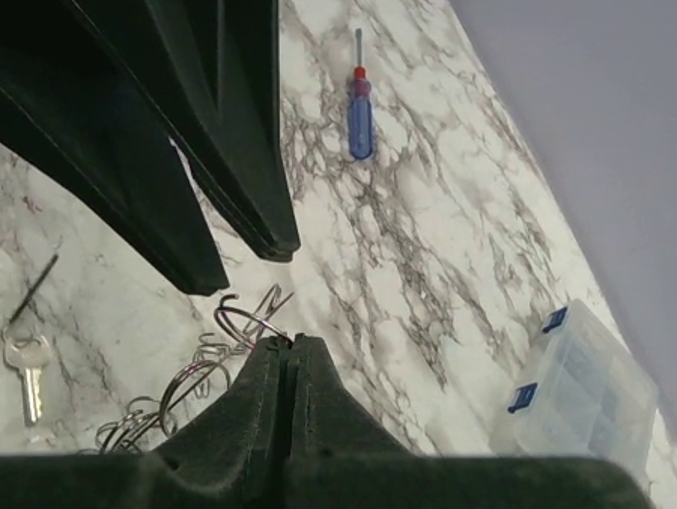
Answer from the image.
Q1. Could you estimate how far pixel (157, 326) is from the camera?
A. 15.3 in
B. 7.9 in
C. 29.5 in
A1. A.

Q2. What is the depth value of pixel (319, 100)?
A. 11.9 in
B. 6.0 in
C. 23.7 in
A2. C.

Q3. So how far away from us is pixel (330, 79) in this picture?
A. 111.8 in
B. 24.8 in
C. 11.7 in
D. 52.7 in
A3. B.

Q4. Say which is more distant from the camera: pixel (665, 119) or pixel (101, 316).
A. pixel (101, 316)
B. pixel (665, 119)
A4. B.

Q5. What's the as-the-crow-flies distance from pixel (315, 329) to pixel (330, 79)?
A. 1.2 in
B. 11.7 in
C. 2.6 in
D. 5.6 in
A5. B.

